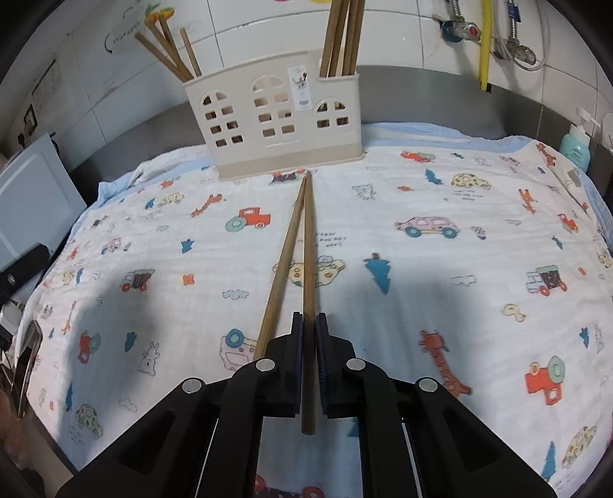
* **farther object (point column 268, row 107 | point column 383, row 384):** Point column 268, row 107.
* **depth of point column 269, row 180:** 262 millimetres.
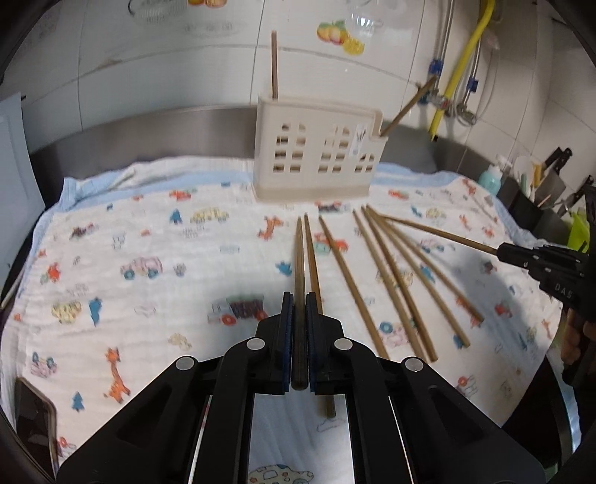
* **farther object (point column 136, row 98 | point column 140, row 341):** Point column 136, row 98.
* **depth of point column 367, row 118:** 264 millimetres.
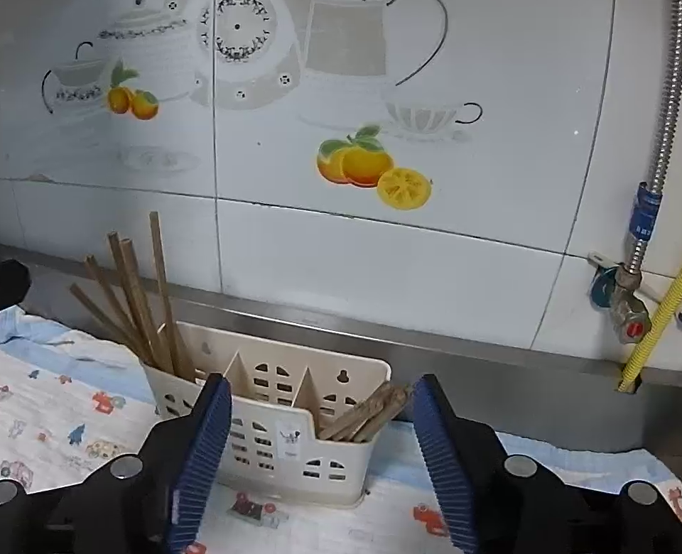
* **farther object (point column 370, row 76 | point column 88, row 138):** Point column 88, row 138.
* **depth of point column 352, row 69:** 324 millimetres.
